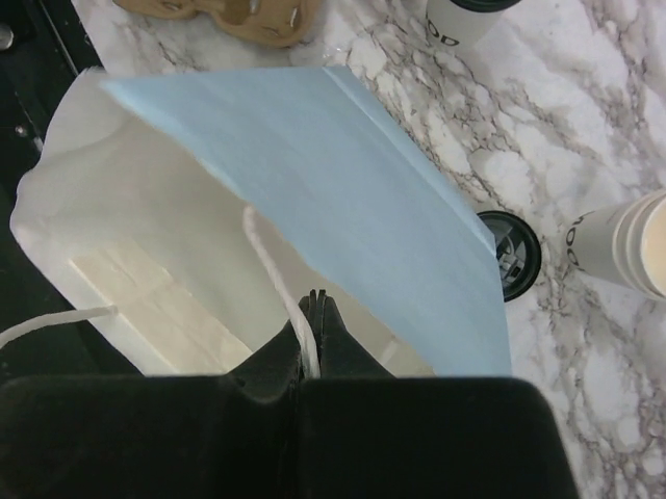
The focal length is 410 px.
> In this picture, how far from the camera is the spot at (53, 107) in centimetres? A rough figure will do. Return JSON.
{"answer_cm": 44}
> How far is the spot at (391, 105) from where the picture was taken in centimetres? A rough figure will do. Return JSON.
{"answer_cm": 43}
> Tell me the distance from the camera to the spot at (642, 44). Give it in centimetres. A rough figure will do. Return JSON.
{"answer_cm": 41}
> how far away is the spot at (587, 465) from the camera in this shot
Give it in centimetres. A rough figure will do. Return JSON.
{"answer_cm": 43}
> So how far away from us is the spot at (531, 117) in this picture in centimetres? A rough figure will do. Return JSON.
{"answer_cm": 42}
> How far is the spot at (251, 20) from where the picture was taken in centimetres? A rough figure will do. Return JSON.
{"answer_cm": 43}
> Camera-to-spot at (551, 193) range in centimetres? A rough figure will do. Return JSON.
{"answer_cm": 42}
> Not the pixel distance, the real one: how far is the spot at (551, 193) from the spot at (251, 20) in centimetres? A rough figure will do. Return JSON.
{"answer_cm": 36}
